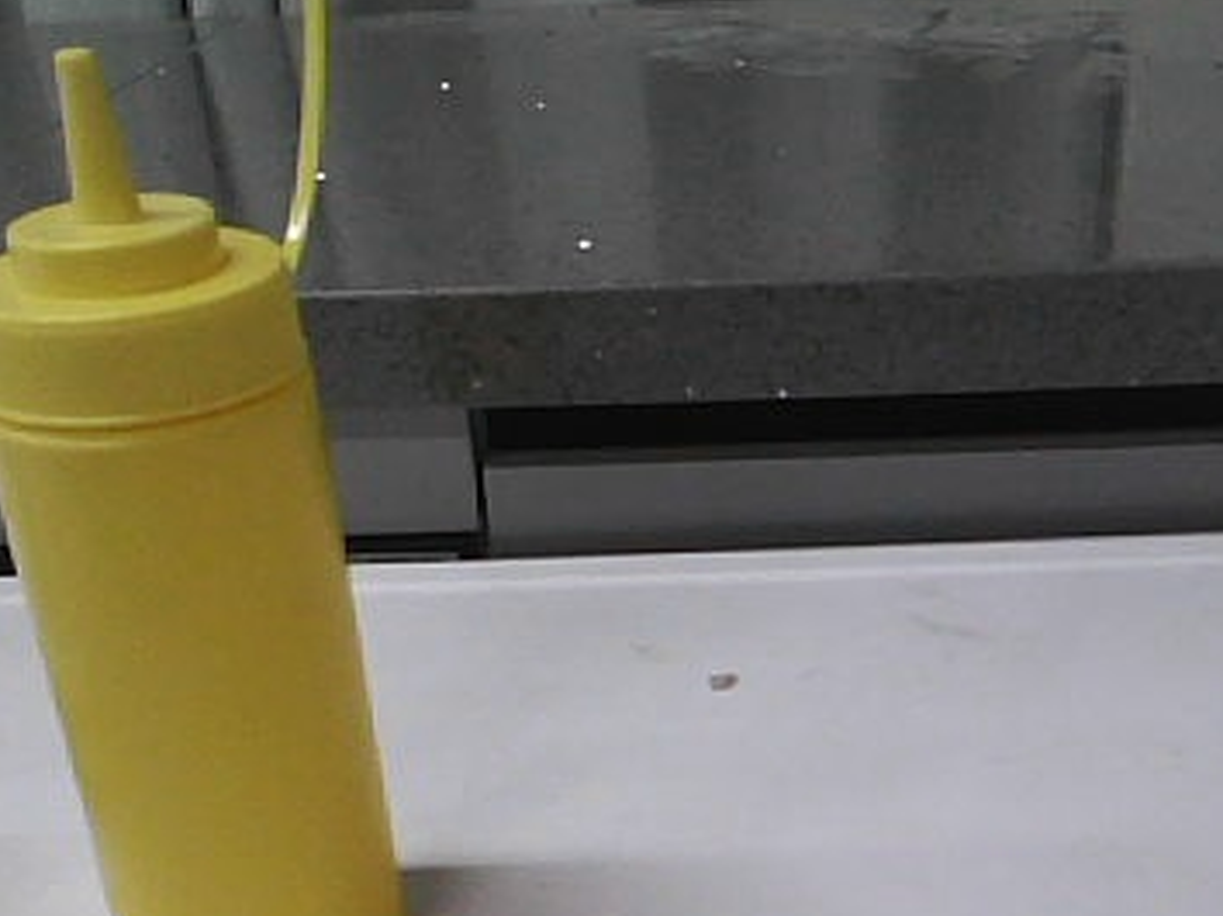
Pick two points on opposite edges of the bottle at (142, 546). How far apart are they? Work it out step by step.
Actual span ≈ 5.9 cm
Edges: (21, 573), (331, 504)
Span in the image = √((331 − 21)² + (573 − 504)²) = 318 px
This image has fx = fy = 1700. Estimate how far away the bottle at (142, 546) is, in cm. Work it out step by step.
Distance from the camera = focal length × actual span / span in the image = 1700 × 5.9 / 318 = 31.5 cm
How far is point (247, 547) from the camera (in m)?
0.324
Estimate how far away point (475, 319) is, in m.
0.542
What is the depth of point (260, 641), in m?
0.333
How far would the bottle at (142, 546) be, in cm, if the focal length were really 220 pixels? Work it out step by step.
Distance from the camera = focal length × actual span / span in the image = 220 × 5.9 / 318 = 4.1 cm
